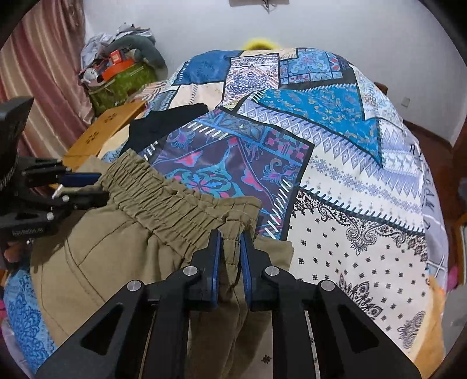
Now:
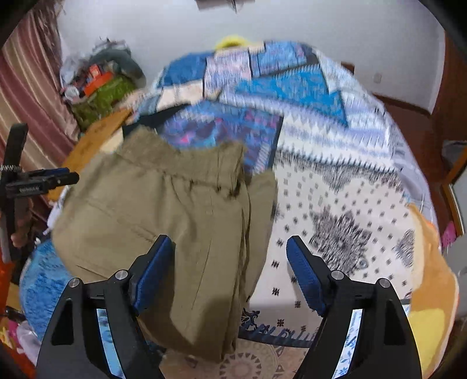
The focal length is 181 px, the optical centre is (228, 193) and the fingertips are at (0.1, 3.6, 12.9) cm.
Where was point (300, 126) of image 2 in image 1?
[331, 160]
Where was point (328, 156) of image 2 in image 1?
[356, 204]
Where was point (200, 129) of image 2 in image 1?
[209, 147]
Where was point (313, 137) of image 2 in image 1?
[344, 176]
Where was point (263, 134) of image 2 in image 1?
[285, 167]
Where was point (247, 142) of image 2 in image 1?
[265, 177]
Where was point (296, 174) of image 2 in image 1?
[317, 225]
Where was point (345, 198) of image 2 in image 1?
[366, 263]
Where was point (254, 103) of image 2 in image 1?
[279, 121]
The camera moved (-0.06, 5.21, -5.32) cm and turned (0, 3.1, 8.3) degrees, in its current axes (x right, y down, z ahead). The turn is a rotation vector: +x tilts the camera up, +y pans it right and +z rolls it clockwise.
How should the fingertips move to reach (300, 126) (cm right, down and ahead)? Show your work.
In image 1: (331, 160)
Lens distortion: too large to triangulate
Depth by eye ≈ 28.6 cm
Right of the camera ≈ 12.8 cm
Down from the camera ≈ -11.8 cm
Offset = (right, down, depth) − fingertips = (12.8, -11.8, 28.6) − (0.1, 3.6, 12.9) = (12.7, -15.4, 15.7) cm
Would the fingertips close on that exact spot? no
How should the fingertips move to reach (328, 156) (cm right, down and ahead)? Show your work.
In image 1: (356, 204)
Lens distortion: too large to triangulate
Depth by eye ≈ 26.9 cm
Right of the camera ≈ 17.0 cm
Down from the camera ≈ -6.3 cm
Offset = (right, down, depth) − fingertips = (17.0, -6.3, 26.9) − (0.1, 3.6, 12.9) = (16.9, -9.9, 14.0) cm
Would the fingertips close on that exact spot? no
